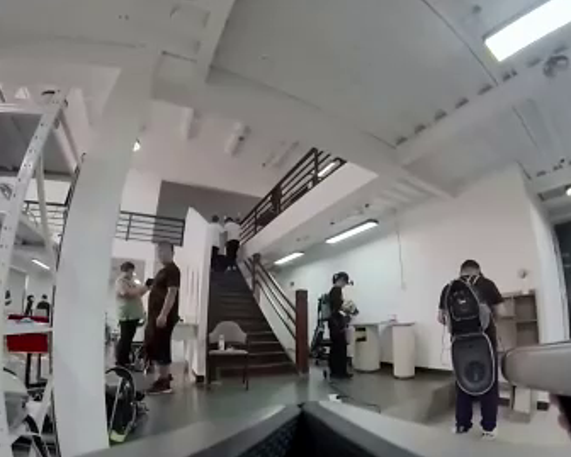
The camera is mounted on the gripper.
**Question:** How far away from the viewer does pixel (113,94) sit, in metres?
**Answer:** 1.3

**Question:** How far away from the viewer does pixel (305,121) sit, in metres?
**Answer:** 2.0

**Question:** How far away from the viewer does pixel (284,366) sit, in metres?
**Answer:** 3.1

